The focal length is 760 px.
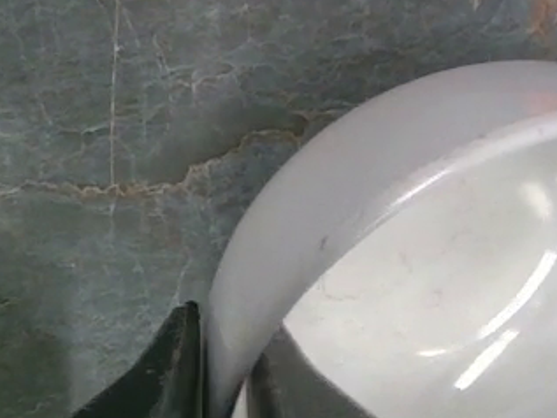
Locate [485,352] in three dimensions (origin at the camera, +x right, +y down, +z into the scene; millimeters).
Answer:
(43, 30, 160)

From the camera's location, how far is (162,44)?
0.17 meters

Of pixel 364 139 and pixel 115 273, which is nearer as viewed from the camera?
pixel 364 139

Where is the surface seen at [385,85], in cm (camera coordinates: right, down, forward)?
(2.5, -2.9, 18.2)

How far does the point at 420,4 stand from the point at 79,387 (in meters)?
0.12

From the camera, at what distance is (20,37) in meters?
0.16

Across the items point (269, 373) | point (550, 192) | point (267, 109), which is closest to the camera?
point (269, 373)

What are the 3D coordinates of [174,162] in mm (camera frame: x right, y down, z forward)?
(-24, -10, 172)

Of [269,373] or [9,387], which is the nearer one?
[269,373]

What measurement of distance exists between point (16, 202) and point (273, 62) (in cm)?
6.6

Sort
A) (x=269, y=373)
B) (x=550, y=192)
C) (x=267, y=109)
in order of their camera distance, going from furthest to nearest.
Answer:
(x=267, y=109) → (x=550, y=192) → (x=269, y=373)

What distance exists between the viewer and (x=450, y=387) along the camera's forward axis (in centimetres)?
16.0

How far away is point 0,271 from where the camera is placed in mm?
166

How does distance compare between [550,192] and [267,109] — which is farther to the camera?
[267,109]

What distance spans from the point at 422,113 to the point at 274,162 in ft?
0.22

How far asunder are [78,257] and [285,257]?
0.08m

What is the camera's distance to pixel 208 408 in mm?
113

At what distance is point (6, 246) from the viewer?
0.17 m

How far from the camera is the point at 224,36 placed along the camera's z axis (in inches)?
6.77

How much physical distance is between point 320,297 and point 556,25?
9.2cm

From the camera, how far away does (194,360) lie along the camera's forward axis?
0.12m

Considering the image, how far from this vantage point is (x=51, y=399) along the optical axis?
0.17 metres

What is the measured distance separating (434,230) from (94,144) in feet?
0.25
